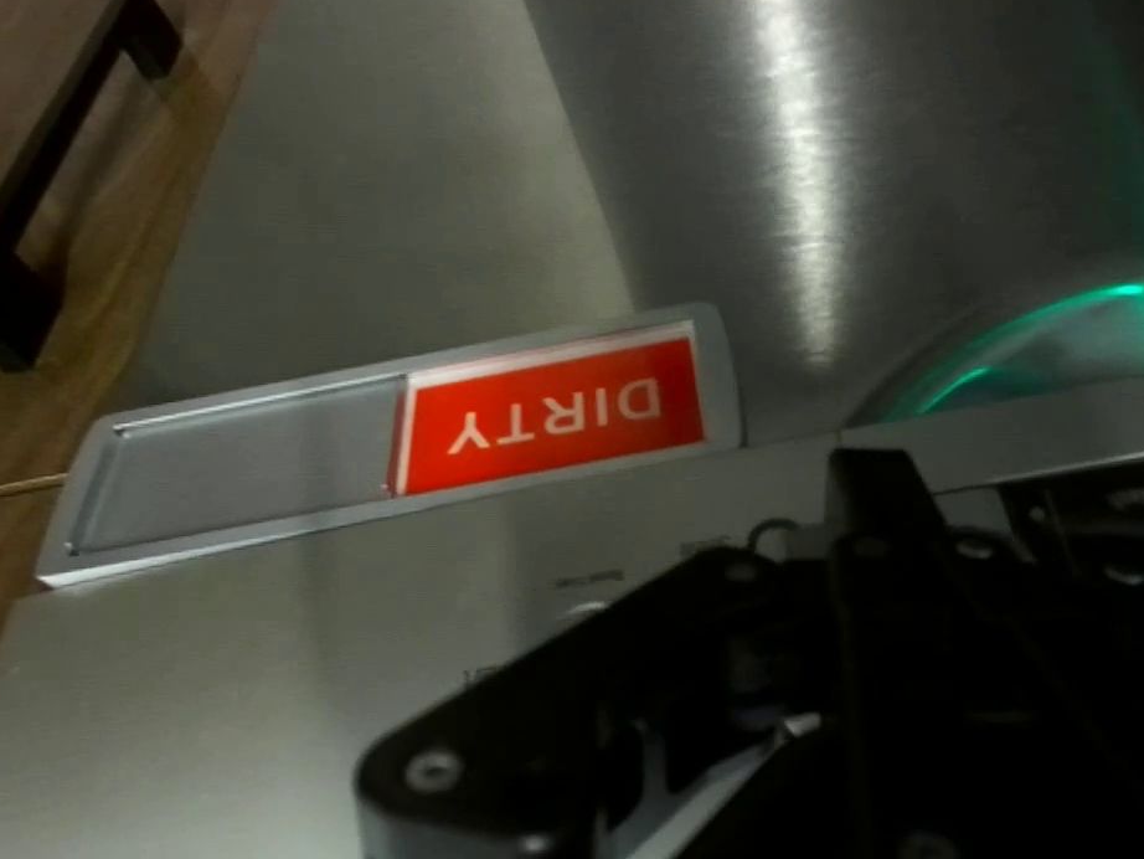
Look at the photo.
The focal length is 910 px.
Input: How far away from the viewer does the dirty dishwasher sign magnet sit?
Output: 23.2 centimetres
